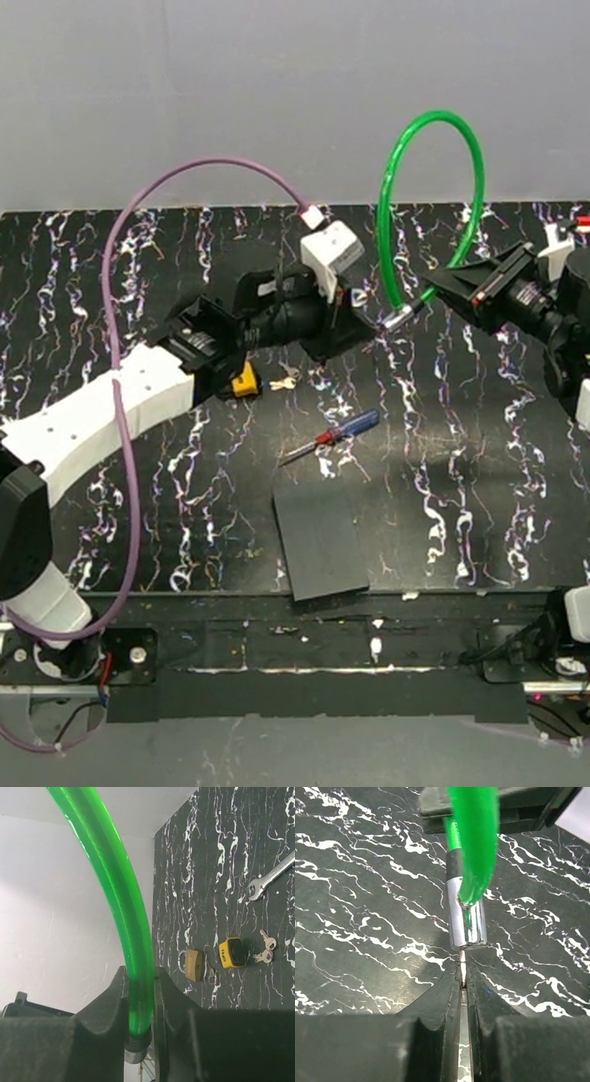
Query: Along the approach axis only, how far from the fingertips to the chrome end cap located at 467,919?
Result: Along where the gripper points, the separation between its tips and the chrome end cap located at 467,919 is 15 millimetres.
Query: With a tolerance of 10 millimetres, is the gripper pointed at the chrome end cap located at 467,919?
Result: Nope
